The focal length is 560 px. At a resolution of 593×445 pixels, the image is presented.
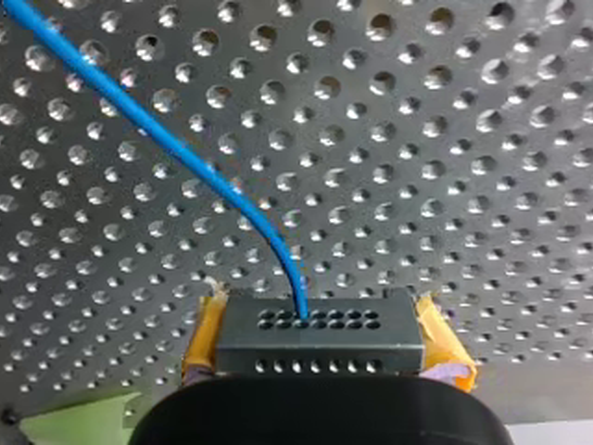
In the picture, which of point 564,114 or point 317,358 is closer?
point 317,358

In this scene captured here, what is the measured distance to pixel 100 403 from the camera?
336mm

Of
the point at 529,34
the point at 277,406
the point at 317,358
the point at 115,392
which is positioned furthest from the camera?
the point at 115,392

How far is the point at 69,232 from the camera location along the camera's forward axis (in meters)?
0.256

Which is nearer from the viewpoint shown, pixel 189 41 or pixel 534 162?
pixel 189 41

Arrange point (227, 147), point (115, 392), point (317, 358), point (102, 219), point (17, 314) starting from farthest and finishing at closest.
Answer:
1. point (115, 392)
2. point (17, 314)
3. point (102, 219)
4. point (227, 147)
5. point (317, 358)

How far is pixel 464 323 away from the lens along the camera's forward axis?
0.295 meters

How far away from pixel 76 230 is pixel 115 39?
0.094 meters

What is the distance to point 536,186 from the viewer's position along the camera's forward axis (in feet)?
0.769

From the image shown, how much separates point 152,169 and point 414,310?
0.141m

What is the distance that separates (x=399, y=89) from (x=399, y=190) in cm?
4.6

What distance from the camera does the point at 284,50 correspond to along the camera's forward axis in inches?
7.86

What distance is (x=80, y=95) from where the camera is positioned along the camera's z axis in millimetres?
211

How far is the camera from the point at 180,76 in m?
0.207

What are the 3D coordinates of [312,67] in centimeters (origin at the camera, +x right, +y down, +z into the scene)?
(0.6, -5.6, 20.3)

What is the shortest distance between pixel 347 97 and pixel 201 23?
0.190ft

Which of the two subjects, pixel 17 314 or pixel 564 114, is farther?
pixel 17 314

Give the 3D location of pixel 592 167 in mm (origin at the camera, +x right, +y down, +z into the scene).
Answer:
(122, -22, 228)

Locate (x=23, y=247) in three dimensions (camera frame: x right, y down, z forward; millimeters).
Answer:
(-125, 12, 259)

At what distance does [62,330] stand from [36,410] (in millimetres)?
85

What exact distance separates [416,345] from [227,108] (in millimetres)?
131

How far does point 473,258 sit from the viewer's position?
0.854 feet

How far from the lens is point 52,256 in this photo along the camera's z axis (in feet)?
0.864
